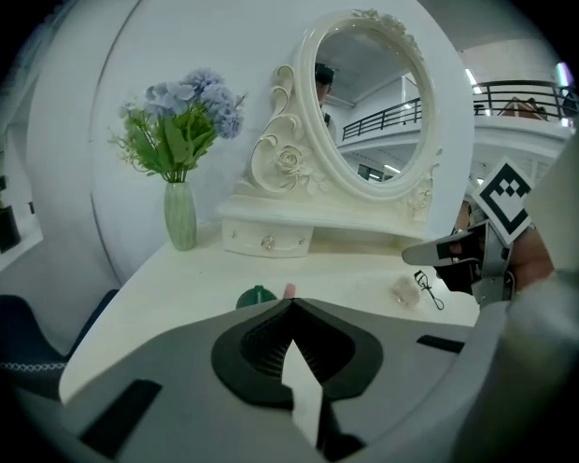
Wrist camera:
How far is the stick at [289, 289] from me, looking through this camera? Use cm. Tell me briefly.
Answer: Roughly 20.2 cm.
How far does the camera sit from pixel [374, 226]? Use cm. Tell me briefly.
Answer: Around 28.8 cm.
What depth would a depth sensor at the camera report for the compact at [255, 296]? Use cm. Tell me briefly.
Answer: Estimated at 16.5 cm.
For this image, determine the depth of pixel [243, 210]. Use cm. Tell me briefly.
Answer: Somewhere near 22.4 cm.
